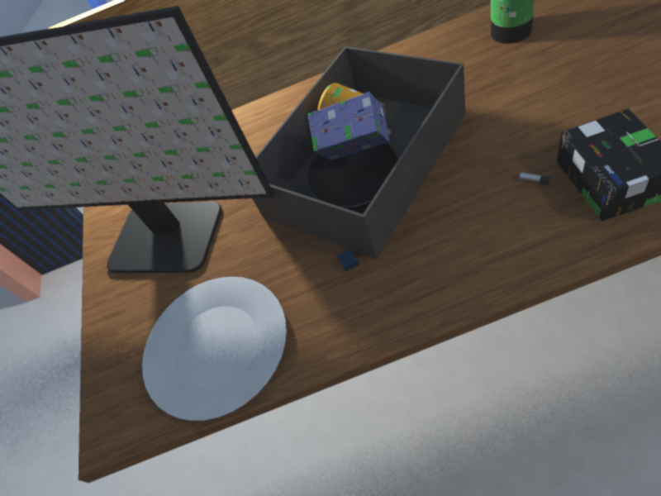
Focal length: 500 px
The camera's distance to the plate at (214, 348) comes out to 848 mm.
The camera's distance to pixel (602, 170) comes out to 777 mm.
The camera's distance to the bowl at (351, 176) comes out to 991 mm.
